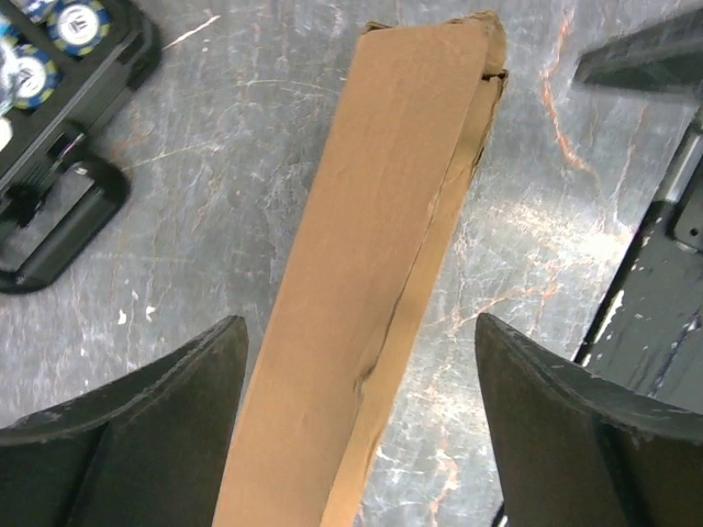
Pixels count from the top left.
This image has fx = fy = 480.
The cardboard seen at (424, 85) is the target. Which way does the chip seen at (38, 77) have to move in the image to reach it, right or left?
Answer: right
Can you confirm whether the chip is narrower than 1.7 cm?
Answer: No.
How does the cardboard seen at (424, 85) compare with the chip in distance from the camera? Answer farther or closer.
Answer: closer
